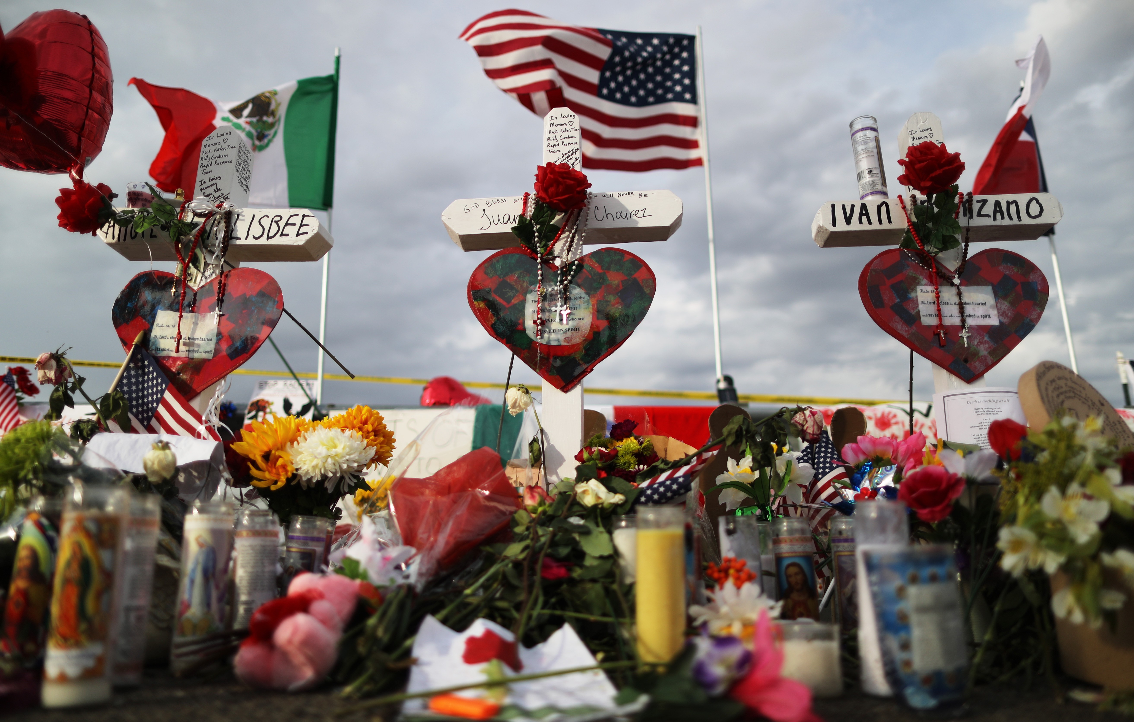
Tell me the actual length of the candle with religious image at (x=84, y=597). Measure in centimeters.
Answer:
22.1 centimetres.
how wide the candle with religious image at (x=84, y=597) is in centimeters?
Answer:
6.4 centimetres.
